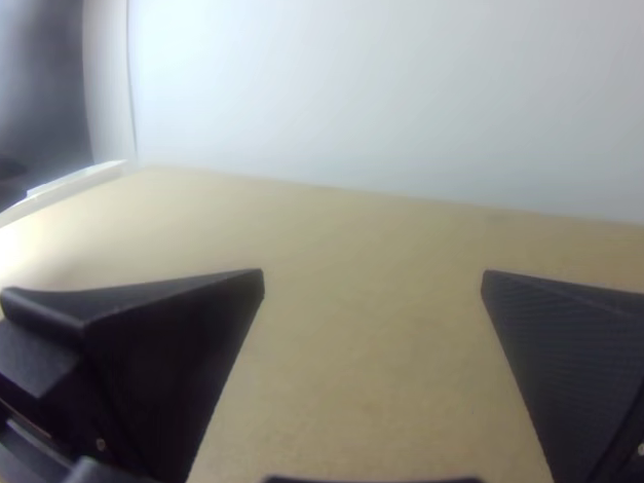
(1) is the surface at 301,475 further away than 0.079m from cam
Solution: yep
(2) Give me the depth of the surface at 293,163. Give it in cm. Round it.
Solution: 82cm
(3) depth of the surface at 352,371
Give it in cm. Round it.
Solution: 26cm
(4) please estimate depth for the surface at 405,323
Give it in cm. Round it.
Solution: 31cm
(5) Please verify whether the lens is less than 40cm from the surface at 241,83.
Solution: nope
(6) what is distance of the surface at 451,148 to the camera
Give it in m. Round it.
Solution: 0.61m
